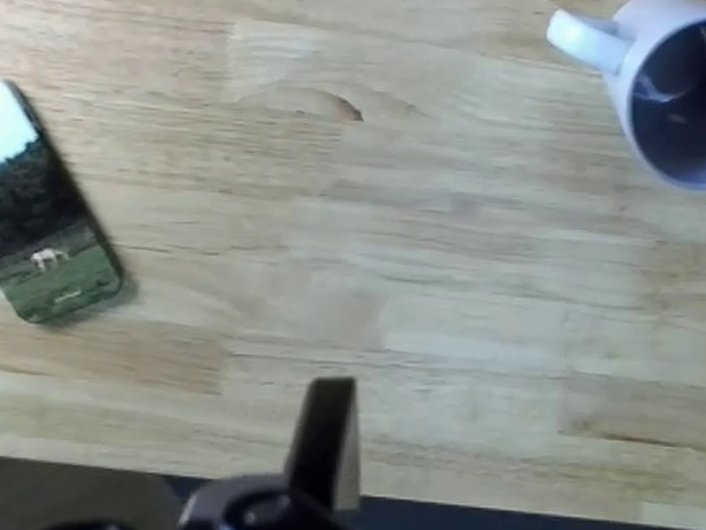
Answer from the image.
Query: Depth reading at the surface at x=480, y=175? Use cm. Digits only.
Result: 60.9
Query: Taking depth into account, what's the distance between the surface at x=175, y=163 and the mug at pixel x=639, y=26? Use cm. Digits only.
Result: 28.9
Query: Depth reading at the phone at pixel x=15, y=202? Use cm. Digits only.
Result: 62.7
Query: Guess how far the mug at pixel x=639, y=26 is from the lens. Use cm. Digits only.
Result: 48.9
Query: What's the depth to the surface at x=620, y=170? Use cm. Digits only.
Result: 60.2
